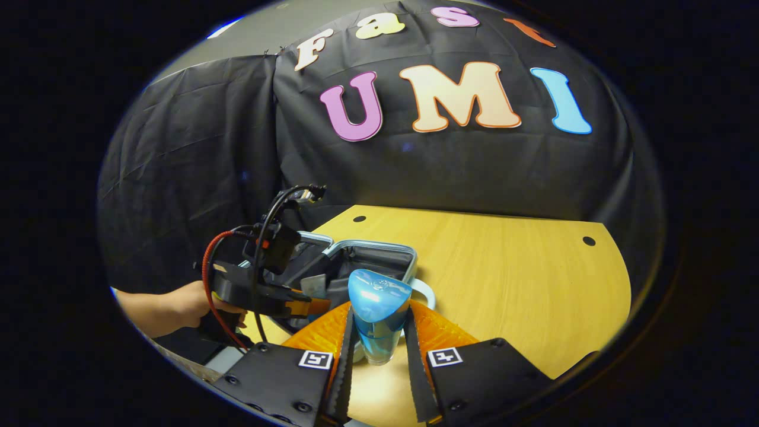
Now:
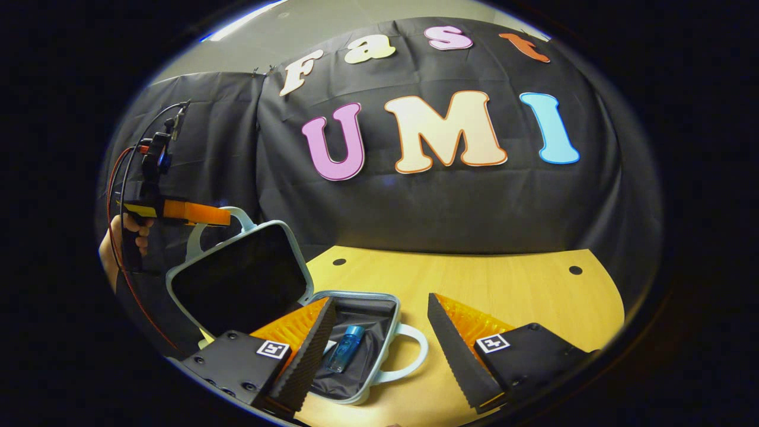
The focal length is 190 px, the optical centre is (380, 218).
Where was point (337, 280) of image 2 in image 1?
[357, 235]
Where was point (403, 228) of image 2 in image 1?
[421, 186]
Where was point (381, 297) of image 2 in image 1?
[400, 249]
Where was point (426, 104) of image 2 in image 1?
[440, 72]
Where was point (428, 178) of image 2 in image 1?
[444, 137]
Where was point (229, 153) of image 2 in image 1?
[249, 125]
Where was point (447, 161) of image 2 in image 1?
[462, 122]
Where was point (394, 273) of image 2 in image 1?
[412, 228]
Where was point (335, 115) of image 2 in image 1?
[352, 83]
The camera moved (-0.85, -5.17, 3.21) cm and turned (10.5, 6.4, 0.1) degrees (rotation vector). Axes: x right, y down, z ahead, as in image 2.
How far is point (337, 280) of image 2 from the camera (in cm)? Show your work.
Match in image 1: (357, 235)
Lens distortion: too large to triangulate
Estimated depth ≈ 62.1 cm
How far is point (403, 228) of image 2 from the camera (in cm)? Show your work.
Match in image 1: (421, 186)
Lens distortion: small
With the camera's turn undone = (421, 186) rotated by (-10.5, -6.4, -0.1) degrees = (399, 221)
Shift in y = 221 - 228 = -7 px, too small to triangulate
Estimated depth ≈ 73.6 cm
